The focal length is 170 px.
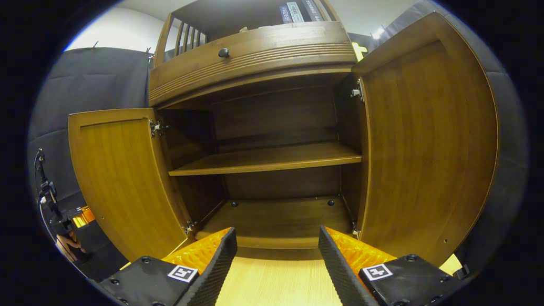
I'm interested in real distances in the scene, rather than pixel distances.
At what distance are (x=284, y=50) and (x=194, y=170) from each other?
417 mm

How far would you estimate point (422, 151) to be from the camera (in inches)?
5.38

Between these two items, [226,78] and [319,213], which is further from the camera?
[319,213]

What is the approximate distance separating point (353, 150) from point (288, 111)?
1.148ft

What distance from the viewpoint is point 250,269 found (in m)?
0.437

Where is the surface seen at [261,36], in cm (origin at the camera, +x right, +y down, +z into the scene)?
(-2.7, -31.5, 31.3)

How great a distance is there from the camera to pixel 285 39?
0.304 meters

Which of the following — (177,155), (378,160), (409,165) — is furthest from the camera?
(177,155)

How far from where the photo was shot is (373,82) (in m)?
0.233

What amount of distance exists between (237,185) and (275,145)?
31.2 cm

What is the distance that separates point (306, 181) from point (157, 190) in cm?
60.8

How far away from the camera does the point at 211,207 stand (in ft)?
2.203

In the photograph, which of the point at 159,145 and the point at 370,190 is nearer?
the point at 370,190

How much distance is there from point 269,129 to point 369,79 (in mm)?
488

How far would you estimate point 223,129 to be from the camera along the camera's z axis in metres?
0.722

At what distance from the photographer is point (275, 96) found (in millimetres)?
664

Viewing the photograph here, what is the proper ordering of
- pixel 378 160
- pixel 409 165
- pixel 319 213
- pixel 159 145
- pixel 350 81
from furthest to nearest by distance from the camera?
1. pixel 319 213
2. pixel 159 145
3. pixel 350 81
4. pixel 378 160
5. pixel 409 165

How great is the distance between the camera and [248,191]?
32.12 inches

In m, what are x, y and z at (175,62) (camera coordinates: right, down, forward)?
(-0.277, -0.297, 0.364)

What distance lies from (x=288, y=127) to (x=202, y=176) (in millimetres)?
419

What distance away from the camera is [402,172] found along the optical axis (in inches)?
7.37

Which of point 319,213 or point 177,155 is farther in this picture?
point 319,213

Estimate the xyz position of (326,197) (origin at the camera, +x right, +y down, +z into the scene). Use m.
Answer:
(0.247, 0.232, 0.721)
